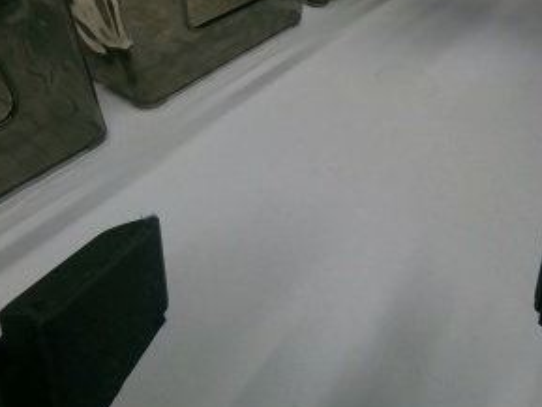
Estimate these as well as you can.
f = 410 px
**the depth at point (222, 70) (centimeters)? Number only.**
25.6

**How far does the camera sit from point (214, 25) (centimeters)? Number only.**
23.2

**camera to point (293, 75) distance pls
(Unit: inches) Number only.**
10.1

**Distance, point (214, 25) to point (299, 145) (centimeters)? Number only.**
8.4

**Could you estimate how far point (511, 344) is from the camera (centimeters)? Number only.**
14.6

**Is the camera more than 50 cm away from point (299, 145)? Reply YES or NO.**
NO

